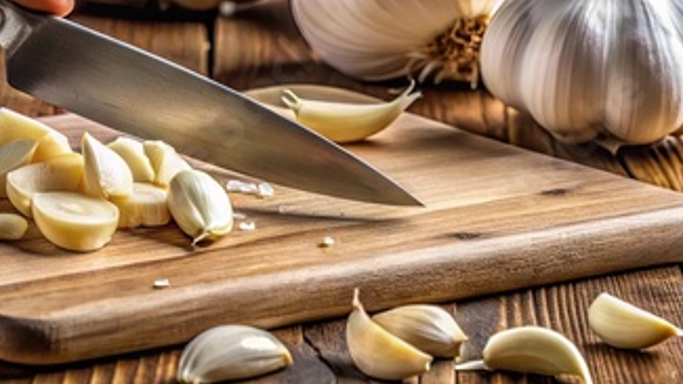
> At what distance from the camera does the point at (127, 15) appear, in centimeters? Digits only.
105.9
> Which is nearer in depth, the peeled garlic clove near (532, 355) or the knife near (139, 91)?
peeled garlic clove
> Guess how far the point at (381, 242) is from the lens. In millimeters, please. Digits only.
703
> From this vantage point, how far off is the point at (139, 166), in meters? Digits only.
0.739
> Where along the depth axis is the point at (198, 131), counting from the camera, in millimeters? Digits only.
749
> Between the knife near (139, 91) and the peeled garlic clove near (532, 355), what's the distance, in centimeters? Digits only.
16.8
